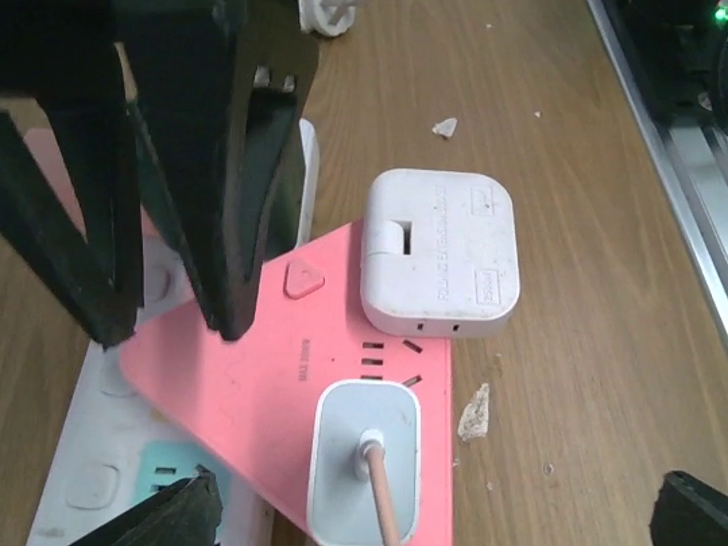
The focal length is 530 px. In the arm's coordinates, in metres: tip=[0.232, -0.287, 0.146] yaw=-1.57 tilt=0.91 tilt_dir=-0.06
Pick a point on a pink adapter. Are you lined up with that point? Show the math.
Pink adapter: at (244, 395)
Where the gripper would land, going straight down: (422, 528)
Gap right in the image ≈ -0.058 m
Gap up in the image ≈ 0.045 m
Image right, in the arm's axes = (cos(yaw), sin(yaw)) = (cos(-1.57), sin(-1.57)) = (0.001, -1.000)
Image up, in the arm's axes = (-sin(yaw), cos(yaw)) = (1.000, 0.001)
Move = gap right × image right + gap up × image up = -0.058 × (0.001, -1.000) + 0.045 × (1.000, 0.001) = (0.045, 0.058) m
Target = tip + move = (0.232, -0.287) + (0.045, 0.058) = (0.277, -0.229) m
Distance to move = √(0.045² + 0.058²) = 0.073 m
Lined up (within 0.02 m)? 0.073 ≥ 0.02, so no
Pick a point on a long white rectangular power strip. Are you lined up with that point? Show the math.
Long white rectangular power strip: at (122, 452)
Where the gripper would land, going straight down: (422, 528)
Gap right in the image ≈ -0.109 m
Gap up in the image ≈ 0.032 m
Image right, in the arm's axes = (cos(yaw), sin(yaw)) = (cos(-1.57), sin(-1.57)) = (0.001, -1.000)
Image up, in the arm's axes = (-sin(yaw), cos(yaw)) = (1.000, 0.001)
Move = gap right × image right + gap up × image up = -0.109 × (0.001, -1.000) + 0.032 × (1.000, 0.001) = (0.032, 0.109) m
Target = tip + move = (0.232, -0.287) + (0.032, 0.109) = (0.264, -0.178) m
Distance to move = √(0.032² + 0.109²) = 0.114 m
Lined up (within 0.02 m)? 0.114 ≥ 0.02, so no
